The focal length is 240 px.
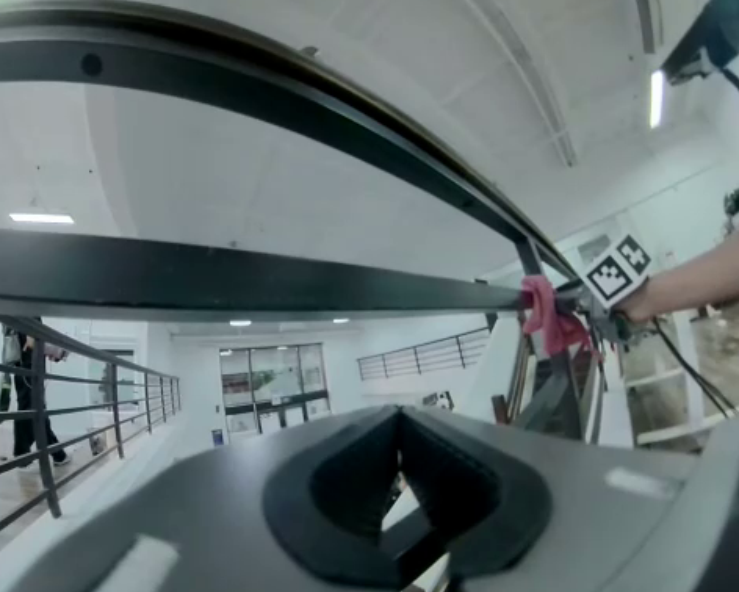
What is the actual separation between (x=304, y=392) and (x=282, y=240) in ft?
16.88

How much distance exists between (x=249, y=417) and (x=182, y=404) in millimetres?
1792

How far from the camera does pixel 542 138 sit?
8.363ft

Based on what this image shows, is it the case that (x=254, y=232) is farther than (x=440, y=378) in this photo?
No

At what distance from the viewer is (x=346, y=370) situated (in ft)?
25.61

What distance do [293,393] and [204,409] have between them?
2558mm

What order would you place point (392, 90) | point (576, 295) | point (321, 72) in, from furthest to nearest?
point (392, 90) → point (576, 295) → point (321, 72)

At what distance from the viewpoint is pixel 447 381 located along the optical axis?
536.9cm

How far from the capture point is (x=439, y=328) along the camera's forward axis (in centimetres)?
582.6

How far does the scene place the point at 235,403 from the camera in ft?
18.76

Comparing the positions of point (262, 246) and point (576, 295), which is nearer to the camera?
point (576, 295)

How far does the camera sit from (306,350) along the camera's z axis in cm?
756.5

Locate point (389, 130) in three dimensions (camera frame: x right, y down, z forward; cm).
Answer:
(1.9, -18.2, 22.6)

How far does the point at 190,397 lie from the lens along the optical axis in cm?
495.6

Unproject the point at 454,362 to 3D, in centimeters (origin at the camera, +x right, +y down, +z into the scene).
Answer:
(201.7, 160.6, 529.6)

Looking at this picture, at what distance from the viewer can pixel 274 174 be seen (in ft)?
8.39

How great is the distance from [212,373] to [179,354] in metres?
0.97

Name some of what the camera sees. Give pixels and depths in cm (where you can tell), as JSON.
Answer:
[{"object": "dark rail", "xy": [201, 276]}, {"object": "cloth", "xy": [537, 312], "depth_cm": 39.0}]
